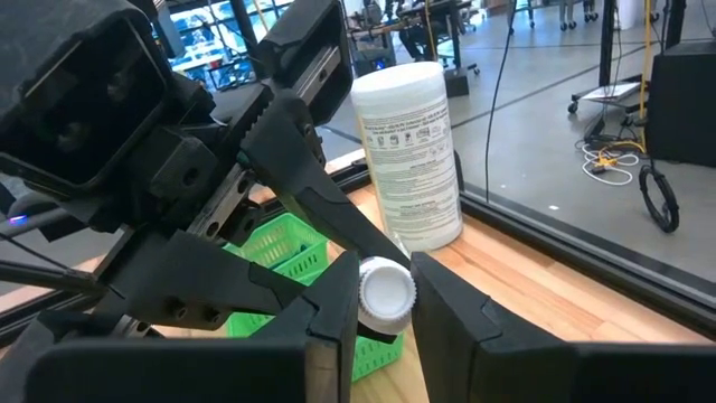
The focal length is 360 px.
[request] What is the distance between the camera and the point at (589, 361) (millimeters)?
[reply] It's 35mm away.
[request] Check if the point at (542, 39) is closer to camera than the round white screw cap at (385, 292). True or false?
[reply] false
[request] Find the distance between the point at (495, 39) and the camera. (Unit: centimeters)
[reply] Approximately 518.5cm.
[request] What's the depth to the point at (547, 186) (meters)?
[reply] Close to 2.060m.
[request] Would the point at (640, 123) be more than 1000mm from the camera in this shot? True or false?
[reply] true
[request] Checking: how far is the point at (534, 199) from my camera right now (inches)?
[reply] Roughly 77.7in from the viewpoint.
